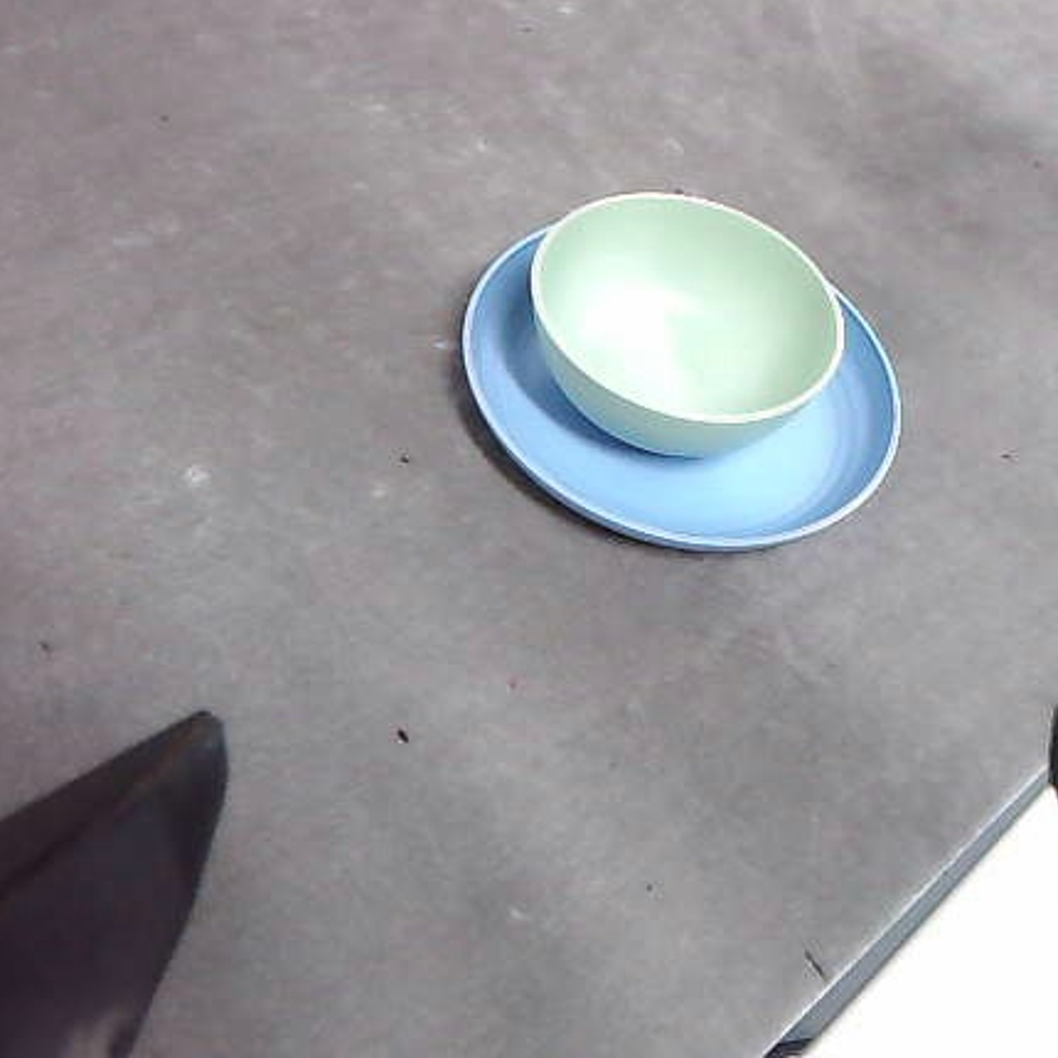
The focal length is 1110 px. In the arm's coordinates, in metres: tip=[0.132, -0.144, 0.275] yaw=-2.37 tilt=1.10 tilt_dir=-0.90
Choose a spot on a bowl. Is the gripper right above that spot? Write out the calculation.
Bowl: pixel (687, 321)
Where the gripper would land: below the picture
Offset right in the picture: about 0.064 m
Offset up in the picture: about 0.345 m
Picture right, in the arm's axes = (cos(yaw), sin(yaw)) = (cos(-2.37), sin(-2.37)) = (-0.717, -0.697)
Picture up, in the arm's axes = (-sin(yaw), cos(yaw)) = (0.697, -0.717)
Move = offset right * picture right + offset up * picture up = 0.064 * (-0.717, -0.697) + 0.345 * (0.697, -0.717) = (0.195, -0.292) m
New position = tip + move = (0.132, -0.144) + (0.195, -0.292) = (0.327, -0.436) m
Length of the move = sqrt(0.195^2 + (-0.292)^2) = 0.351 m
Lined up (within 0.02 m)? 0.351 >= 0.02, so no
